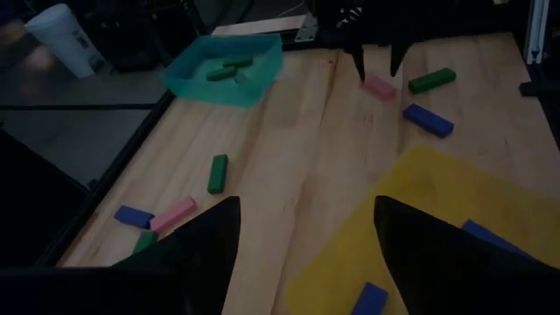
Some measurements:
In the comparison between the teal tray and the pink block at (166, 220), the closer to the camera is the pink block.
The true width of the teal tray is 27.7 centimetres.
